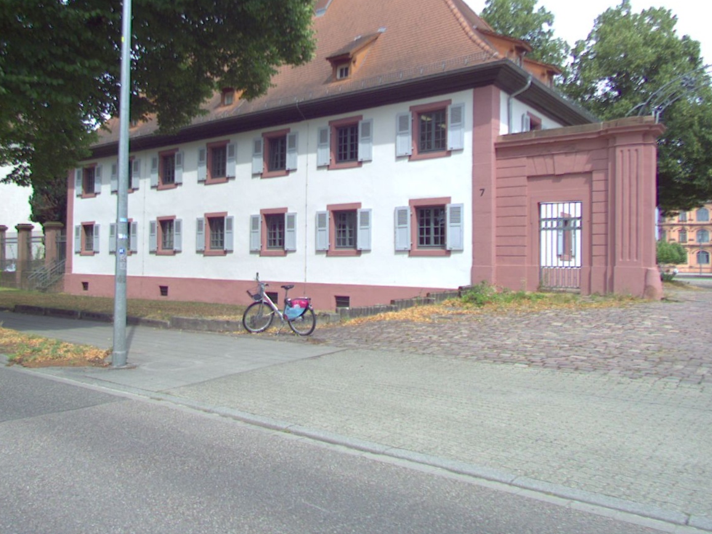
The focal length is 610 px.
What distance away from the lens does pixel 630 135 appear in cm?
1645

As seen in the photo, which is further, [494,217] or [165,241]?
[165,241]

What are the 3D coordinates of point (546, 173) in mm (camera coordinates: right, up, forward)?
(5194, 2542, 17817)

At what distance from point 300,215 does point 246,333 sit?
10.8m

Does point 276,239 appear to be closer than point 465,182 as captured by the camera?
No

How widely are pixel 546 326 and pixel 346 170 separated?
1063 cm

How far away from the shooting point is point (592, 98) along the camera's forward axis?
1321 inches

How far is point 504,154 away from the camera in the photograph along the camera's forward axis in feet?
60.5

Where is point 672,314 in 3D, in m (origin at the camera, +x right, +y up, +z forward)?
(6.30, -0.91, 13.48)

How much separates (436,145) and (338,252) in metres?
5.81

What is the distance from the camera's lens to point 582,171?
17.3 meters

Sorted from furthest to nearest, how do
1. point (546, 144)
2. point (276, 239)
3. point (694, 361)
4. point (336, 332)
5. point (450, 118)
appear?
point (276, 239) → point (450, 118) → point (546, 144) → point (336, 332) → point (694, 361)

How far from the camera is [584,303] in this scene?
15.6 meters

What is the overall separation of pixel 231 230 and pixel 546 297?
12.4 m

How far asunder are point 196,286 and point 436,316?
1409 cm

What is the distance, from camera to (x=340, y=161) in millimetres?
21482

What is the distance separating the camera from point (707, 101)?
31.9 meters

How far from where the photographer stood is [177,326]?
41.1 ft

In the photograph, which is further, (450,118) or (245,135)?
(245,135)

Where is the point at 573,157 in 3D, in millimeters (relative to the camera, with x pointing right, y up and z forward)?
(5775, 2899, 17403)

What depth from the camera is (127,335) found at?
38.2ft

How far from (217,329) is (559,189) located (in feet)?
34.3

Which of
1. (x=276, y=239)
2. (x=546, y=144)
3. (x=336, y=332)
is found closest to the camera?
(x=336, y=332)
